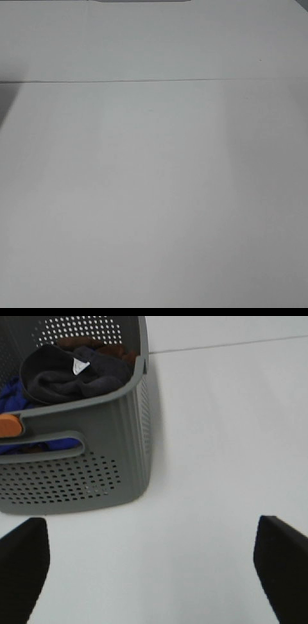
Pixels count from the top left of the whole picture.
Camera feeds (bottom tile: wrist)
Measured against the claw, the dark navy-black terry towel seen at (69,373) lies left.
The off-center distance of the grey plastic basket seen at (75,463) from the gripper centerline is 3.3 inches to the left.
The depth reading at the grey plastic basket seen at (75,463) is 14.6 inches.
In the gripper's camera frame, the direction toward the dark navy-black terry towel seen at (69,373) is up.
